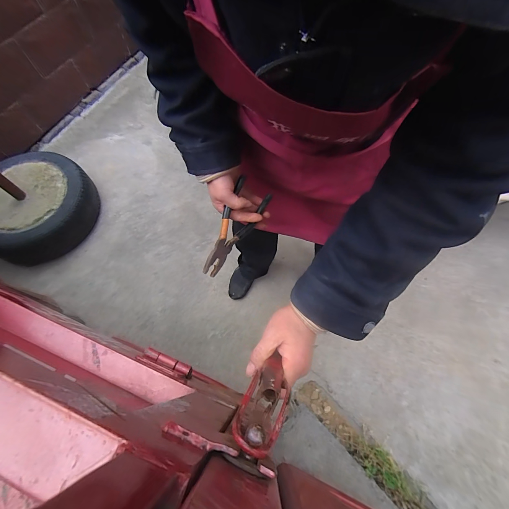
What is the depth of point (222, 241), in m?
0.502
